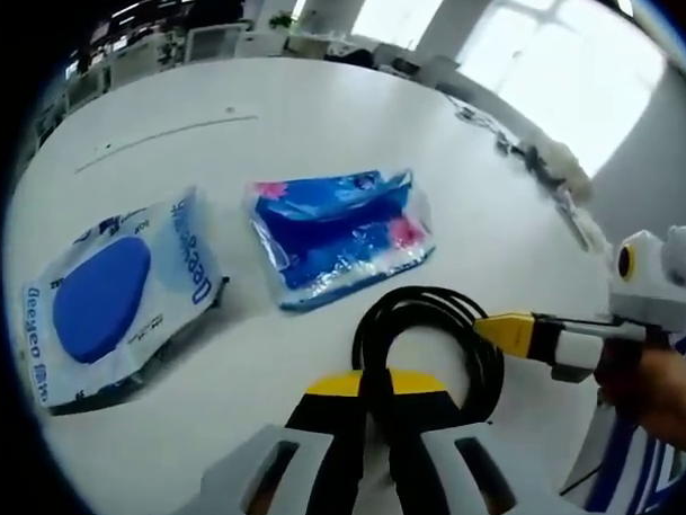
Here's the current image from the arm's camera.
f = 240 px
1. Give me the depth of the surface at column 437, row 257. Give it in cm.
Around 19.6 cm
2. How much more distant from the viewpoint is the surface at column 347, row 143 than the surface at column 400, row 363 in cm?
Around 13.9 cm
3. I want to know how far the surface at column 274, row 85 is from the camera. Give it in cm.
Around 37.0 cm
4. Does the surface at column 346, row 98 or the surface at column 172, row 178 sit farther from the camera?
The surface at column 346, row 98
